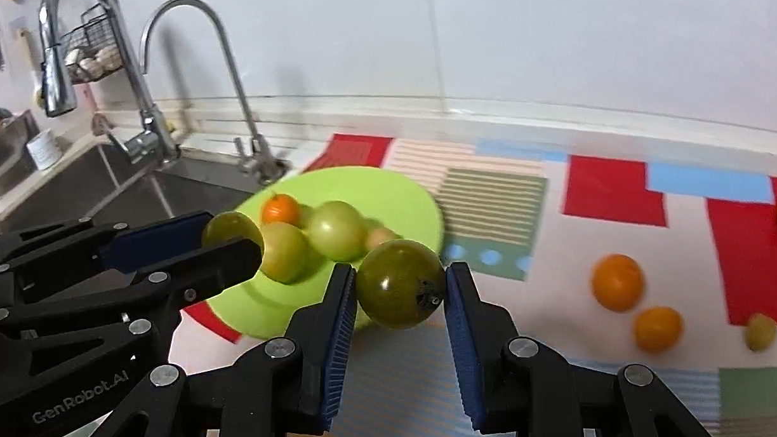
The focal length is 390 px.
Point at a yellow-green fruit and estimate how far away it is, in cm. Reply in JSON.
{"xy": [399, 280], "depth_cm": 11.0}
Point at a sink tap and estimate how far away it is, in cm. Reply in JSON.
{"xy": [261, 165], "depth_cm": 48.3}
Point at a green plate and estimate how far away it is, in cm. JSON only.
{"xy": [258, 309], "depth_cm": 27.8}
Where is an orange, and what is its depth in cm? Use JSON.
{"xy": [617, 280], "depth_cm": 22.6}
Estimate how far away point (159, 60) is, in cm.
63.5
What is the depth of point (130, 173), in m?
0.610
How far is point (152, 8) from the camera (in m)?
0.566
